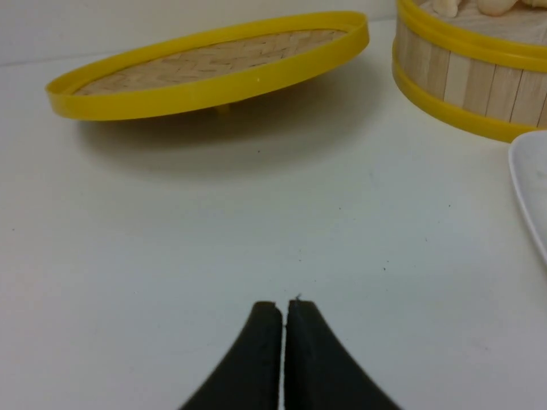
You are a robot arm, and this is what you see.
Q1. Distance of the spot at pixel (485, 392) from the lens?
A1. 23.1 cm

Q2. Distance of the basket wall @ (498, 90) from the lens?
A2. 35.4 cm

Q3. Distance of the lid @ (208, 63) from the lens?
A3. 47.9 cm

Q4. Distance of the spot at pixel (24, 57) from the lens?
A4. 56.1 cm

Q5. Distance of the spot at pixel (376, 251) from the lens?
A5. 30.3 cm

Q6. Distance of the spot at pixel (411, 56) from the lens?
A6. 40.5 cm

